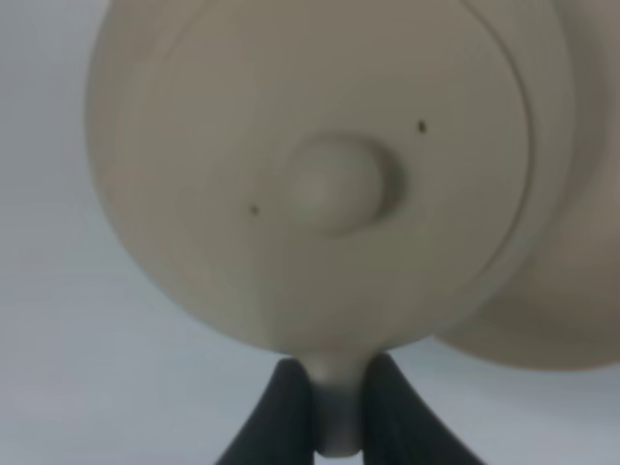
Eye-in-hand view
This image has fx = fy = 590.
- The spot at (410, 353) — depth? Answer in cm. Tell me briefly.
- 20.2 cm from the camera.
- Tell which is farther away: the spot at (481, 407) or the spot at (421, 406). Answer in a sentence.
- The spot at (481, 407) is deeper.
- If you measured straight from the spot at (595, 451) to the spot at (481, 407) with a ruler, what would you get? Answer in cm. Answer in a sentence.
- The distance is about 4.4 cm.
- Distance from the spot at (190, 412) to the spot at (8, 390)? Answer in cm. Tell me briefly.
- Close to 6.9 cm.
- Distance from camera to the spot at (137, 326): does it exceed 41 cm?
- No.
